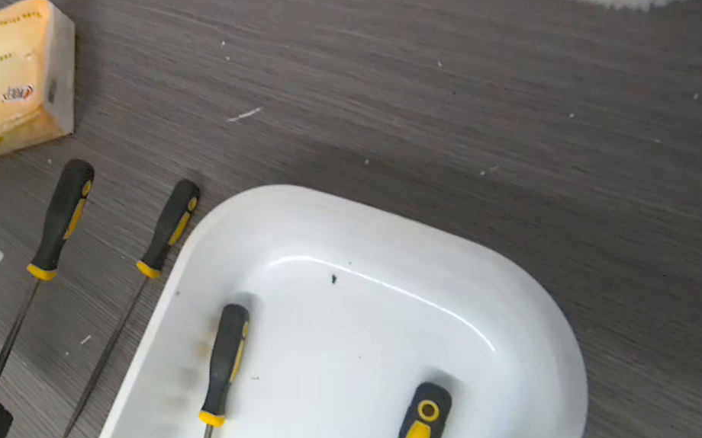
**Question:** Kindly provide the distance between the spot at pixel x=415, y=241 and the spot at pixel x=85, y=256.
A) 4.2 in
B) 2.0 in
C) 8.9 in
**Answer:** C

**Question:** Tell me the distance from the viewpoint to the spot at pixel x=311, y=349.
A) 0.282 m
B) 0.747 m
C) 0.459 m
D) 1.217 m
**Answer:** A

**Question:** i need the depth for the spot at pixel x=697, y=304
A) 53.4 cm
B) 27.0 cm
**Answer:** B

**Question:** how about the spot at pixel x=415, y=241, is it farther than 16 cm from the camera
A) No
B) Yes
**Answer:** B

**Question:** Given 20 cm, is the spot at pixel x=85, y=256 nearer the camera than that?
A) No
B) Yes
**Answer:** A

